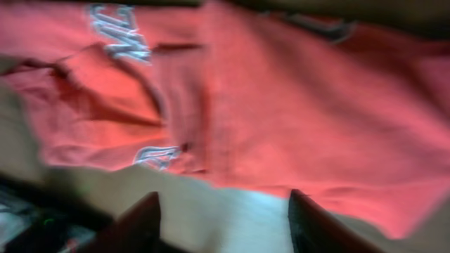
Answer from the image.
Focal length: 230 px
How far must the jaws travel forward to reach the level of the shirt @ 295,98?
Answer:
8.6 centimetres or so.
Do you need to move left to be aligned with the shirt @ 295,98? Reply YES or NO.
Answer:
NO
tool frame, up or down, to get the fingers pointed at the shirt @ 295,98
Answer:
Shift up.
